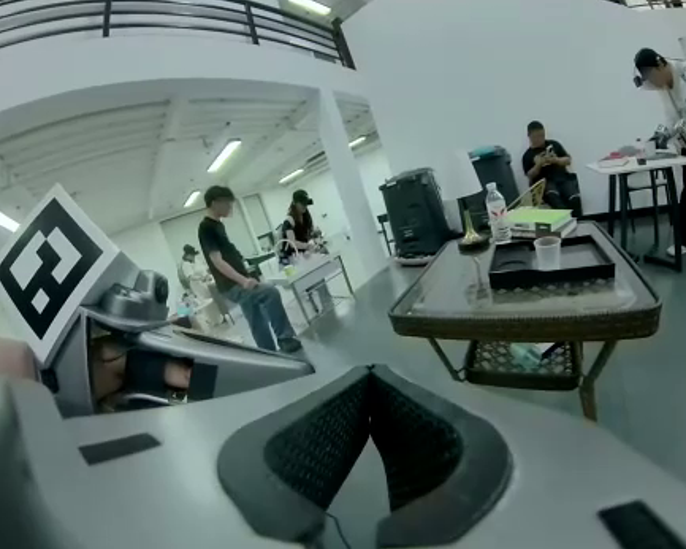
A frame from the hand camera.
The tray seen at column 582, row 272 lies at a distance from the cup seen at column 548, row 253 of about 0.09 m.
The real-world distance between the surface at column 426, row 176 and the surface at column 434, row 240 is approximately 0.70 m.
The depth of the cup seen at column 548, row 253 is 0.45 m.
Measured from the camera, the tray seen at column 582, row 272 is 0.39 m away.
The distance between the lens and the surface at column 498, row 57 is 1.69 m.
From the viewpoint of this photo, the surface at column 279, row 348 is 2.10 m away.
